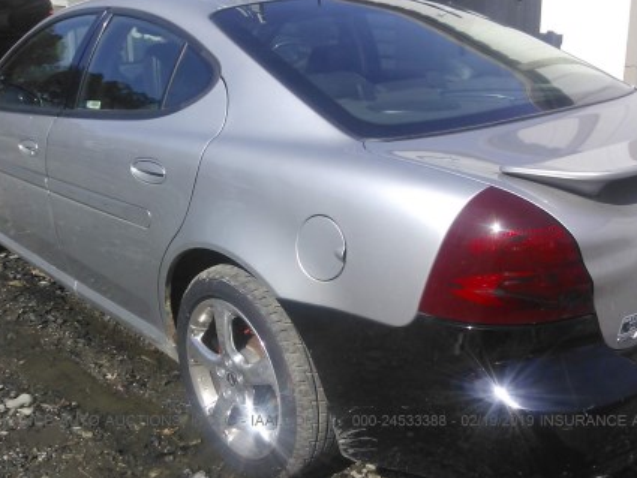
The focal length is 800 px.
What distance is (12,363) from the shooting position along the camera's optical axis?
11.4 feet

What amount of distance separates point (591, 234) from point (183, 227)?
1.29 m

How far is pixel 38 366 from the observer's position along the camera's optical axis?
135 inches

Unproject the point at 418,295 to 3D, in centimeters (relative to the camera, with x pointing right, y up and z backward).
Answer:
(25, -14, -193)

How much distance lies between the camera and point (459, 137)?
2.23m

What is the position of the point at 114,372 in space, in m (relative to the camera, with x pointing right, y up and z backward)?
(-0.86, -0.56, -3.39)

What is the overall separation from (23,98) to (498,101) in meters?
2.21

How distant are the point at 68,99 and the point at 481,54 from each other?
1664 millimetres

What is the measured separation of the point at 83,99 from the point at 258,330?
1.39 m

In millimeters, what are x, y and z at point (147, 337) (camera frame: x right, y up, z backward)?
(-646, -374, -3030)

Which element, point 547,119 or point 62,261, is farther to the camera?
point 62,261

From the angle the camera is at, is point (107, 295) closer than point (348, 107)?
No

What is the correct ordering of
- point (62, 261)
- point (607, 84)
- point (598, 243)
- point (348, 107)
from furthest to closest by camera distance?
1. point (62, 261)
2. point (607, 84)
3. point (348, 107)
4. point (598, 243)

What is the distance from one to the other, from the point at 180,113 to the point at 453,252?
1.21 m

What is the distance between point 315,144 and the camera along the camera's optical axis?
2245mm

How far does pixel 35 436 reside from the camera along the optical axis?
9.61 ft

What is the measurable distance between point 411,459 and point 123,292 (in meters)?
1.41

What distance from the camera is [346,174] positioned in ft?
6.85

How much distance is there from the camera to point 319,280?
2132mm

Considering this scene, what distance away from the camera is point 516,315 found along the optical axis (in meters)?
1.87

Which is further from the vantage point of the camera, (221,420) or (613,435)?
(221,420)

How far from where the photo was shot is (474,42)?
293cm

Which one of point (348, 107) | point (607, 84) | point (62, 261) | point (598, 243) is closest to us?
point (598, 243)
